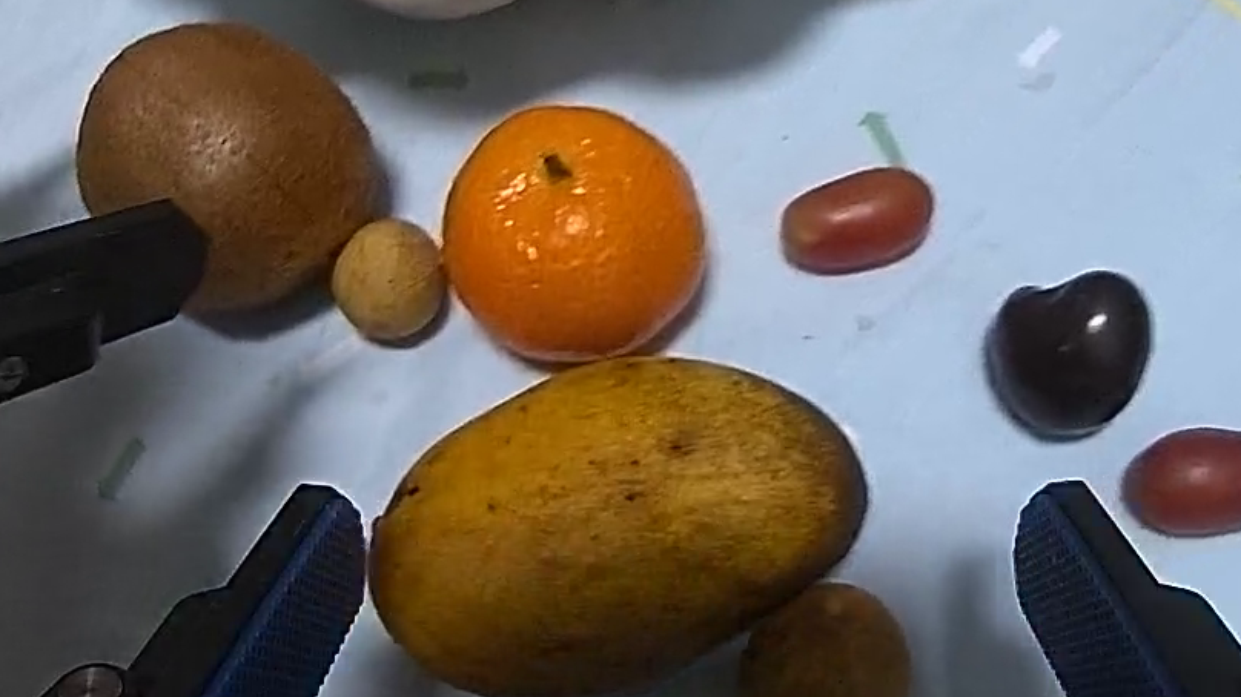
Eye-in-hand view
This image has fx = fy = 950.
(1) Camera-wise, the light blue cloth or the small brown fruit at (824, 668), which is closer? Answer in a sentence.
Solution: Of the small brown fruit at (824, 668) and the light blue cloth, the one nearer the lens is the small brown fruit.
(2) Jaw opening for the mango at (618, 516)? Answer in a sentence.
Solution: Edge to edge, the mango at (618, 516) spans 0.047 meters.
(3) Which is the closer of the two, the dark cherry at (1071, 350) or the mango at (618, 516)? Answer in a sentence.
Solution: In the depth comparison of the dark cherry at (1071, 350) and the mango at (618, 516), the closer one is the mango.
